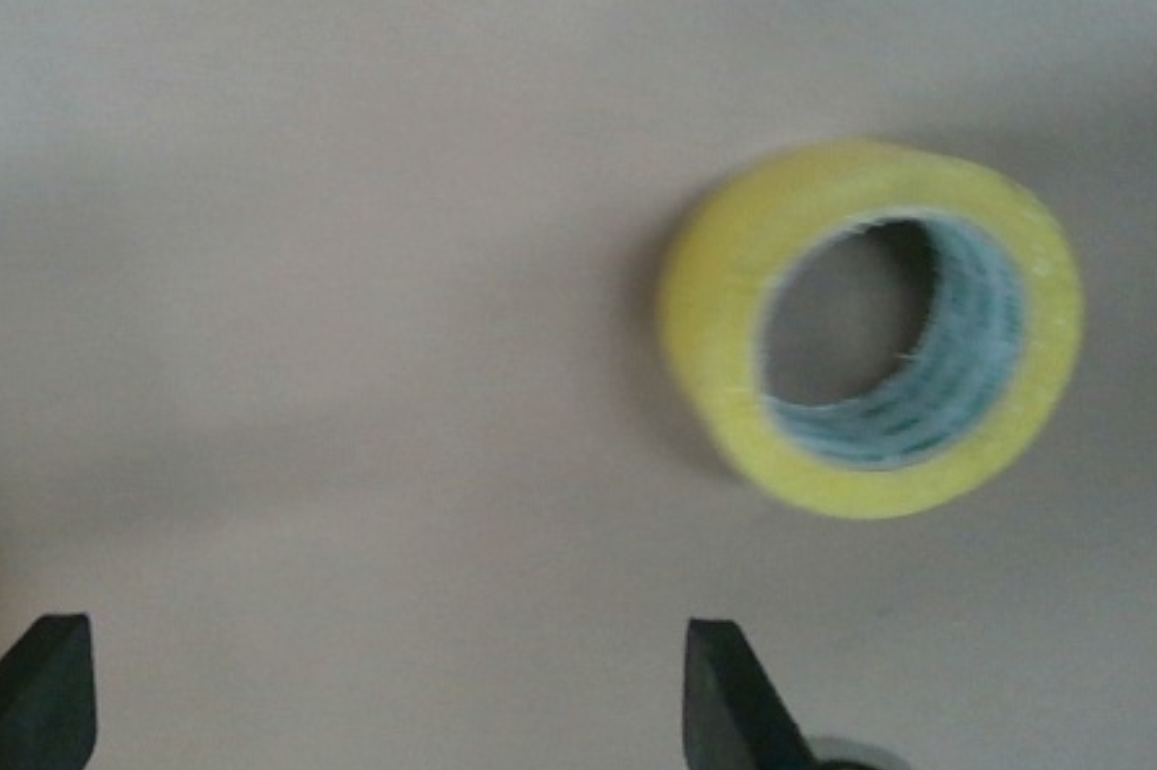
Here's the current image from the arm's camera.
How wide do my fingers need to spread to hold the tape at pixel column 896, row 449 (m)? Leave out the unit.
0.109
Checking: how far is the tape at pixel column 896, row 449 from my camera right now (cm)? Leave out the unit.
30.7
